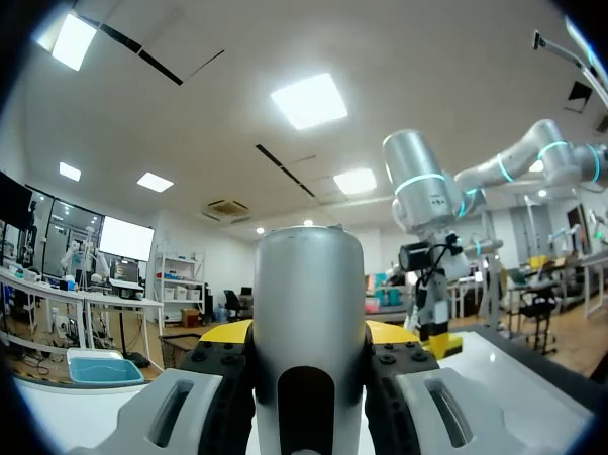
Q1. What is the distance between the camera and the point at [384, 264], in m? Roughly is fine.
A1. I'd estimate 4.96 meters.

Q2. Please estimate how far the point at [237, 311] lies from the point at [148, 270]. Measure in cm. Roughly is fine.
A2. Estimated: 254 centimeters.

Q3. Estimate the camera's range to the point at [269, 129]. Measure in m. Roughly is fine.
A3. Close to 2.27 meters.

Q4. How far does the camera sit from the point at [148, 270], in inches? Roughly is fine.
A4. About 149 inches.

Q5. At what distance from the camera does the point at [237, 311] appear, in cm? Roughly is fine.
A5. Depth: 518 centimeters.

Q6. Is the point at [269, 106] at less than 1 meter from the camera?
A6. No.

